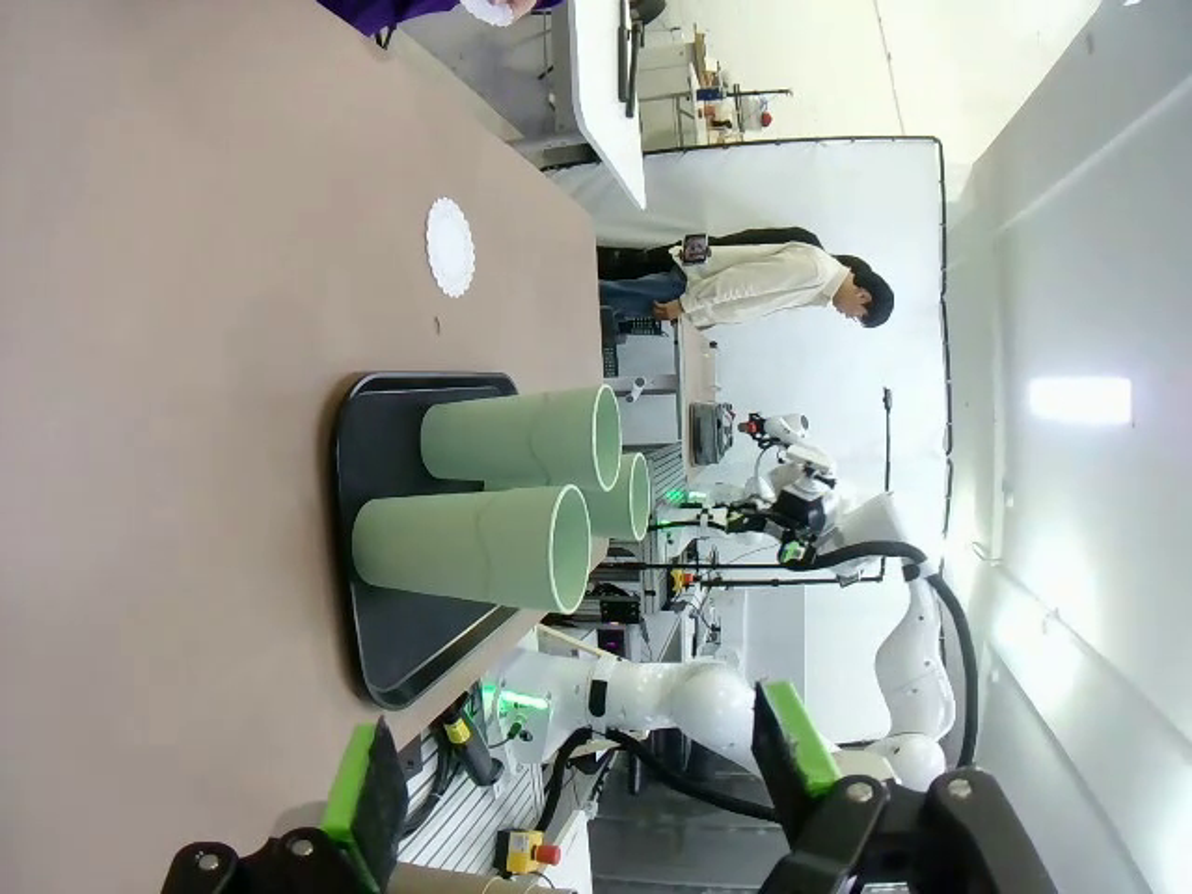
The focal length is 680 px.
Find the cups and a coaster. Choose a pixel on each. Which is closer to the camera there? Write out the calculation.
Cups: at (487, 541), depth ≈ 41.7 cm
Coaster: at (449, 248), depth ≈ 63.9 cm
Depths: 41.7 < 63.9
Closer: cups
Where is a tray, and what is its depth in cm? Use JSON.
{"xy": [401, 652], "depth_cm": 54.0}
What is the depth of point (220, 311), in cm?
34.2
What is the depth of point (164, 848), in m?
0.270
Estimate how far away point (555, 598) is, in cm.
41.8
